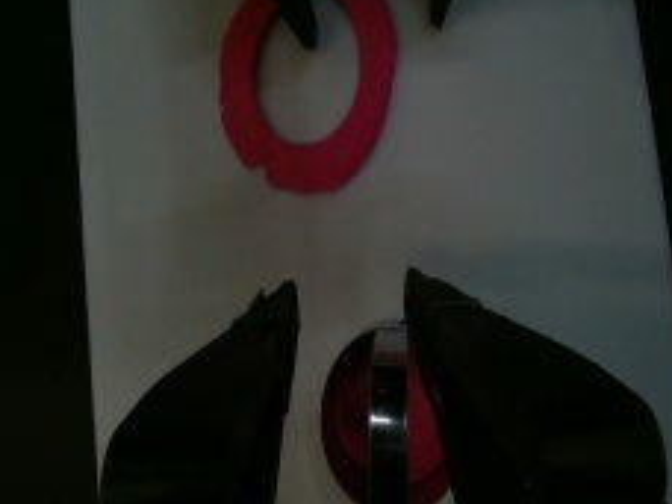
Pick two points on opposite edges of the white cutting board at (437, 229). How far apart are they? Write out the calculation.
Real size ~ 25.7 cm
Endpoints: (85, 250), (662, 217)
Size in pixels = sqrt((662 - 85)**2 + (250 - 217)**2) = 578 px
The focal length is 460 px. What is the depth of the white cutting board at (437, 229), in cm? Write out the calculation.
Distance from the camera = focal length * real size / size in pixels = 460 * 25.7 / 578 = 20.5 cm
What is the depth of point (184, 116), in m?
0.22
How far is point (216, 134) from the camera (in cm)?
21.9
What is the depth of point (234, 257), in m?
0.21
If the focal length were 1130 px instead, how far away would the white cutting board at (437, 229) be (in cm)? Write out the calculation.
Distance from the camera = focal length * real size / size in pixels = 1130 * 25.7 / 578 = 50.2 cm
